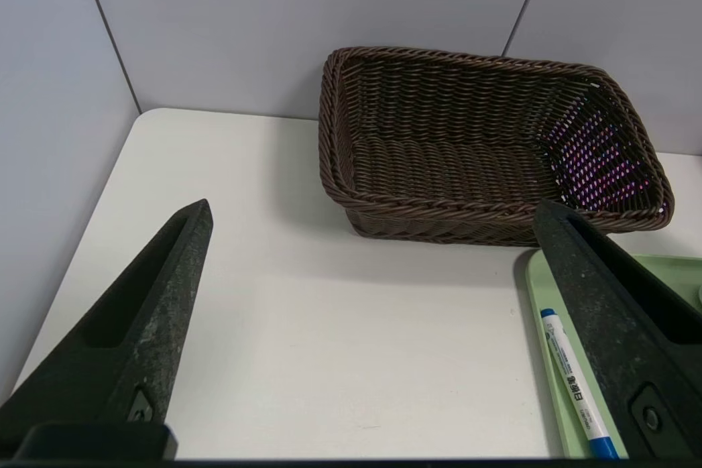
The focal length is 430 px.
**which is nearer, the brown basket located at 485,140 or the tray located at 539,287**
The tray.

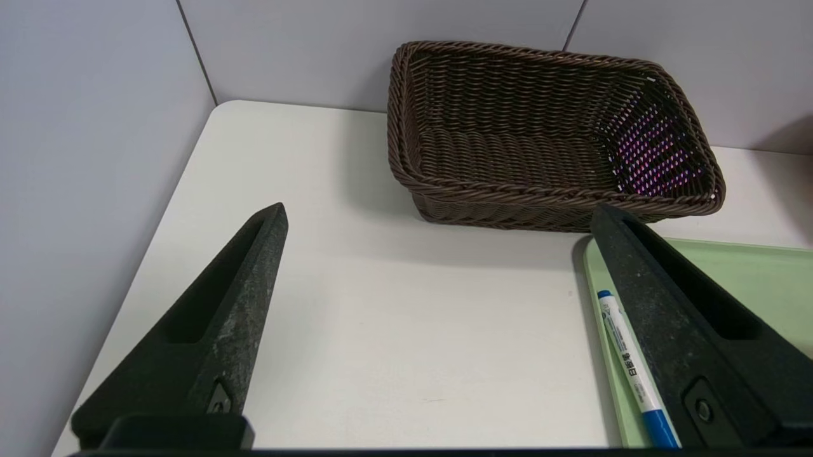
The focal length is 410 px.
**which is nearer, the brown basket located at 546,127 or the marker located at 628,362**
The marker.

